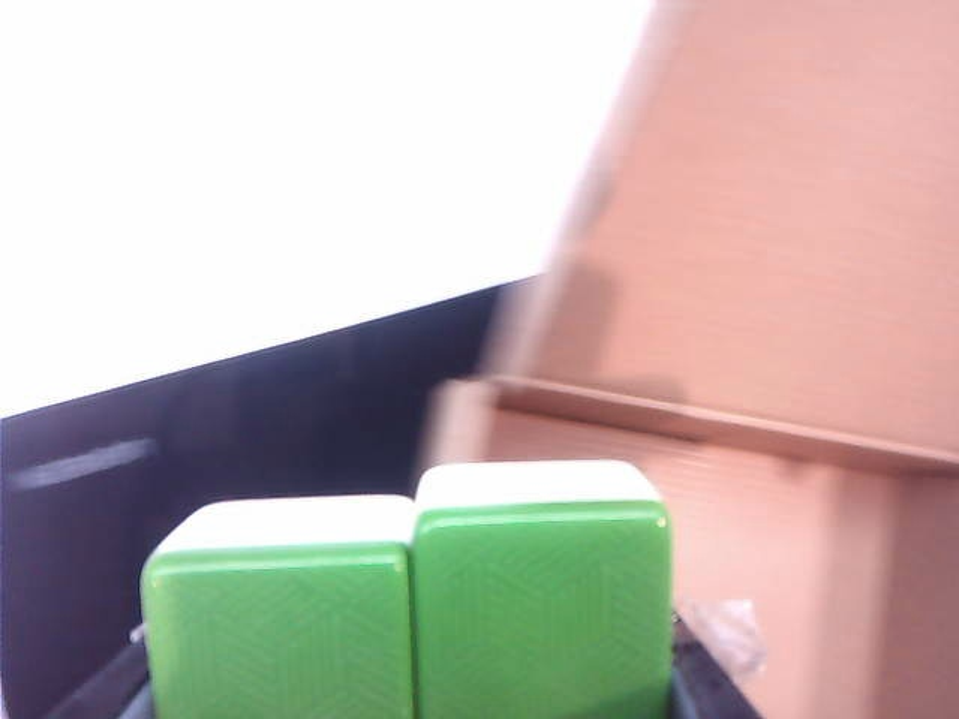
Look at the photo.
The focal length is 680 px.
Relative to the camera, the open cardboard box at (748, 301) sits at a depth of 8 inches.
